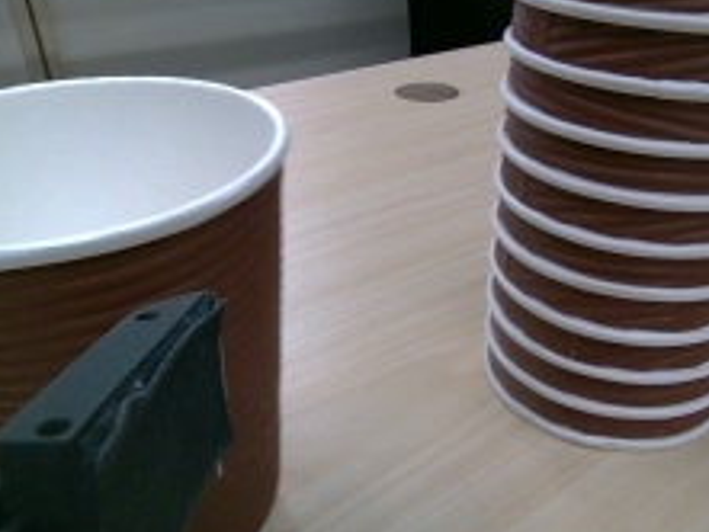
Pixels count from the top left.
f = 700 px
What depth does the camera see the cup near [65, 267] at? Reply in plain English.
About 4.8 in.
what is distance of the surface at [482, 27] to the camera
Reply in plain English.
Looks like 49.4 in.
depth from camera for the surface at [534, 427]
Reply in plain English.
I'd estimate 8.7 in.
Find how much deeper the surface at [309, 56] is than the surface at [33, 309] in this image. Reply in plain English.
My estimate is 62.2 in.
